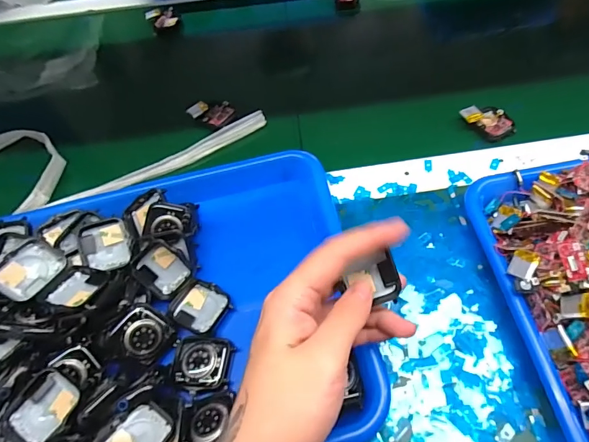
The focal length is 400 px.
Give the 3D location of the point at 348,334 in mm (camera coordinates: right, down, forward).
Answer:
(30, 60, 219)

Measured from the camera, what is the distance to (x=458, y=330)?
1.005 ft

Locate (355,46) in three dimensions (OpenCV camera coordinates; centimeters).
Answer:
(18.2, -51.1, 110.9)

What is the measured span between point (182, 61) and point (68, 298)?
2221mm

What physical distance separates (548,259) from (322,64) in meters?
0.956

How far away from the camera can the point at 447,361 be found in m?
0.297

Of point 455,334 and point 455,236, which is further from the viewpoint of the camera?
point 455,236

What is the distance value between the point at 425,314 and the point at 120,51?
7.814ft

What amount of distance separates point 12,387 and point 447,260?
12.89 inches

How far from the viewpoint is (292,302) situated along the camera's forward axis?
0.219m

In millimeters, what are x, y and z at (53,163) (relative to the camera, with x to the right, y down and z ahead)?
(-242, -61, 439)

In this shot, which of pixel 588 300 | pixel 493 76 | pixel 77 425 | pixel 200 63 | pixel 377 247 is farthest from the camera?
pixel 200 63

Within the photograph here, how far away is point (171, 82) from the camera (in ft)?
7.655

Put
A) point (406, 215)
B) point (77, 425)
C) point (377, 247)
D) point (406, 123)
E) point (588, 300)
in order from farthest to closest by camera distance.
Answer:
point (406, 123) → point (406, 215) → point (77, 425) → point (588, 300) → point (377, 247)

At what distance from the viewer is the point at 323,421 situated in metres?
0.199

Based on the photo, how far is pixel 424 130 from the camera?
1.611 ft

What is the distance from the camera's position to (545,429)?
0.265 metres

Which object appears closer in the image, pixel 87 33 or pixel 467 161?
pixel 467 161

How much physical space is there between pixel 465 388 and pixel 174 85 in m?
2.381

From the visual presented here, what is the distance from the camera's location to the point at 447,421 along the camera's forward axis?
28.0 centimetres

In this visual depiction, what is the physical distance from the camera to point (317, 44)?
3.523ft

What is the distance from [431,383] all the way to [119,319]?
0.766 ft
